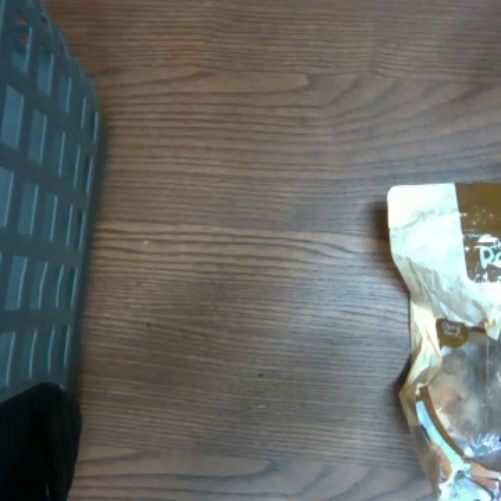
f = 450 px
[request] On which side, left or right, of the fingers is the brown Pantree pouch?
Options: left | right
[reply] right
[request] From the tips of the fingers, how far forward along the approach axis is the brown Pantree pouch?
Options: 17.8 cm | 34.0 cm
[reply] 17.8 cm
